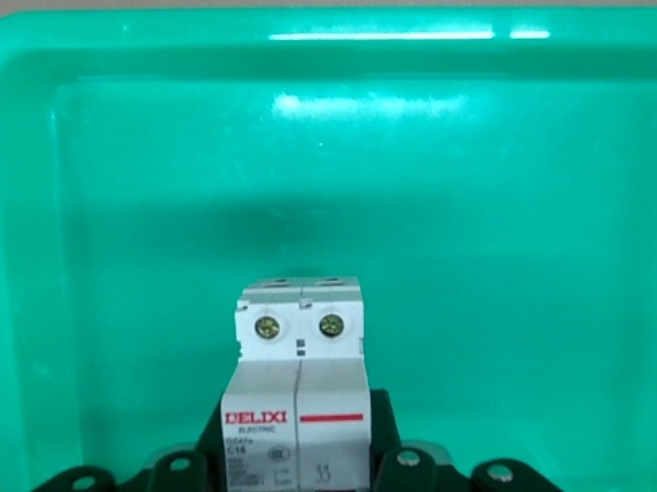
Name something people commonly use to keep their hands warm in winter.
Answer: Gloves or mittens
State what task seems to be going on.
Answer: A gripper seems to be picking up or placing a circuit breaker over a green tray.
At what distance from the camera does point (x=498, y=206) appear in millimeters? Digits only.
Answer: 230
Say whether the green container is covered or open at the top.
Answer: Open at the top
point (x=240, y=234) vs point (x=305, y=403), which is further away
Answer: point (x=240, y=234)
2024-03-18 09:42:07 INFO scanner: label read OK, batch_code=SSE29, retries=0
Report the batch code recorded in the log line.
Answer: The batch code is SSE29.
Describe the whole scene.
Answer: A white two-pole circuit breaker with red DELIXI lettering sits at the bottom centre of the view, between black gripper parts. Behind it is a shiny green plastic tray that is otherwise empty, with bright light reflections near its top edge.
